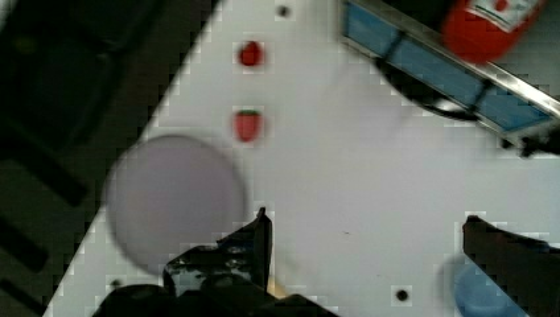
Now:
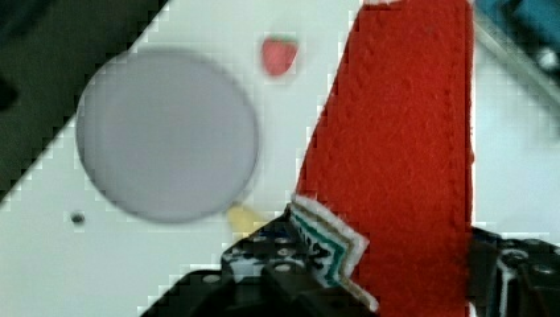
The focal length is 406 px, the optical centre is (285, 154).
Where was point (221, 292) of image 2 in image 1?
on the gripper
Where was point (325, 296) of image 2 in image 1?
on the gripper
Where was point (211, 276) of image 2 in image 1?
on the gripper
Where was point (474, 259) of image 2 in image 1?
on the gripper
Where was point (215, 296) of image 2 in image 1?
on the gripper
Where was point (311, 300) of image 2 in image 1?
on the gripper
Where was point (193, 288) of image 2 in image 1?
on the gripper
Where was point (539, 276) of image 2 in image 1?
on the gripper
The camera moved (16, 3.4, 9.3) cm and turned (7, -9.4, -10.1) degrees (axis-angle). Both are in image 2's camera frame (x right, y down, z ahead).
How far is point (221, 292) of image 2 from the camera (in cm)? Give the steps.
Same point in image 1: it moves with the camera, so can't triangulate
Estimated depth: about 9.7 cm
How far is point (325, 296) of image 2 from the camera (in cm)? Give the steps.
Same point in image 1: it moves with the camera, so can't triangulate
Estimated depth: about 8.7 cm
